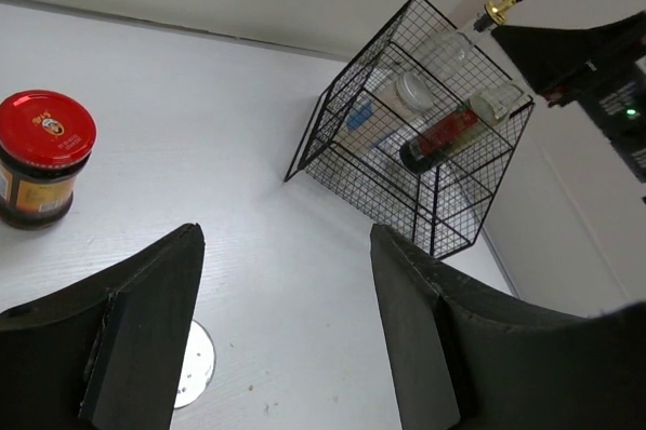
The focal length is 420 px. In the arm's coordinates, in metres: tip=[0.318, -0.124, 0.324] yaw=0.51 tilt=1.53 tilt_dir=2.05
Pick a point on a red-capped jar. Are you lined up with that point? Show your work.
Red-capped jar: at (41, 158)
Where the gripper would land if lowered straight down: (103, 383)
Offset right in the picture ≈ -0.099 m
Offset up in the picture ≈ 0.116 m
Picture right, in the arm's axes = (cos(yaw), sin(yaw)) = (cos(0.51), sin(0.51)) = (0.873, 0.488)
Picture up, in the arm's axes = (-sin(yaw), cos(yaw)) = (-0.488, 0.873)
Move = offset right * picture right + offset up * picture up = -0.099 * (0.873, 0.488) + 0.116 * (-0.488, 0.873) = (-0.143, 0.053) m
New position = tip + move = (0.318, -0.124) + (-0.143, 0.053) = (0.175, -0.071) m
Distance to move = sqrt((-0.143)^2 + 0.053^2) = 0.153 m
Lined up (within 0.02 m)? 0.153 >= 0.02, so no
